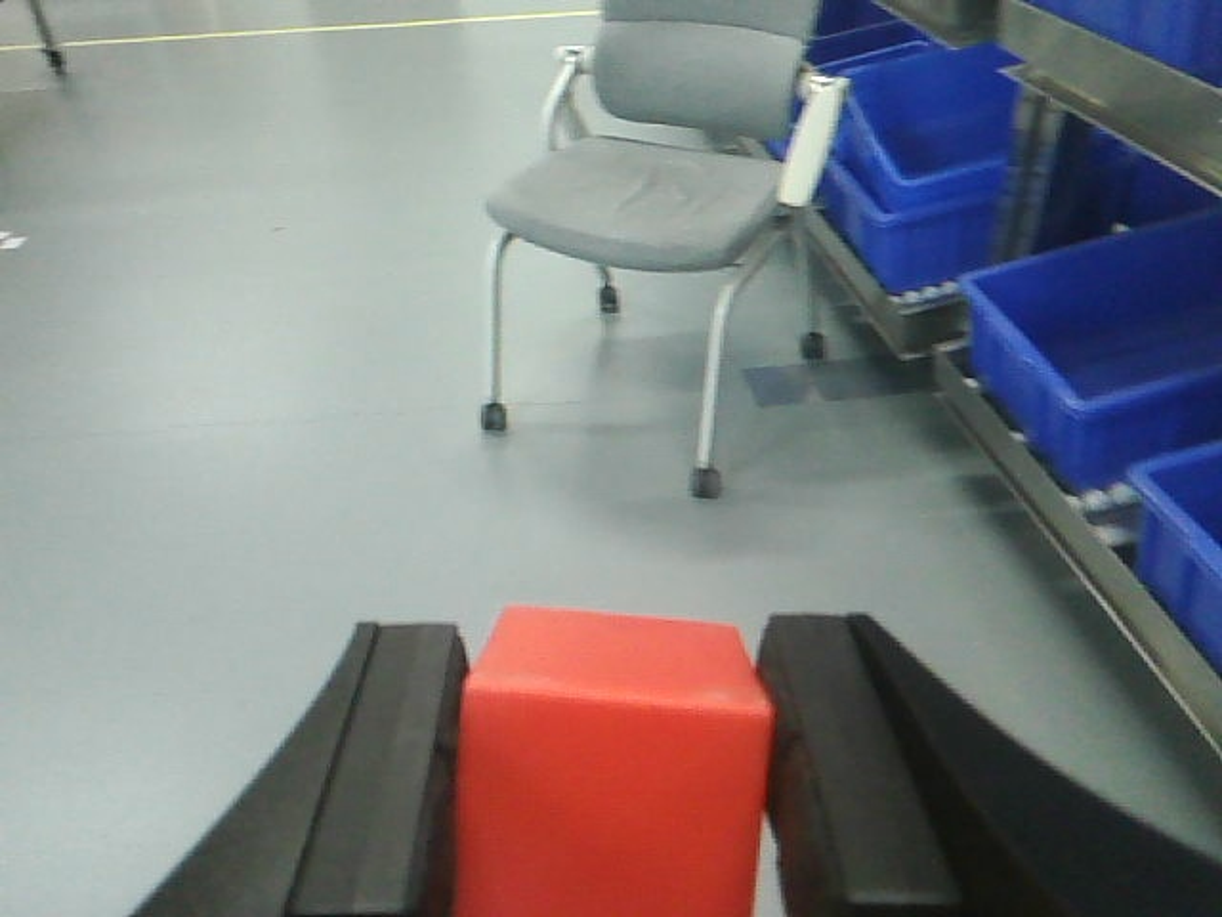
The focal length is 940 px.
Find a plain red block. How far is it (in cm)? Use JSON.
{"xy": [617, 730], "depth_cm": 10.0}
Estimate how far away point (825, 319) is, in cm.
199.4
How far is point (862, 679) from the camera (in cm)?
10.0
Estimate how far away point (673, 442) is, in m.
1.702
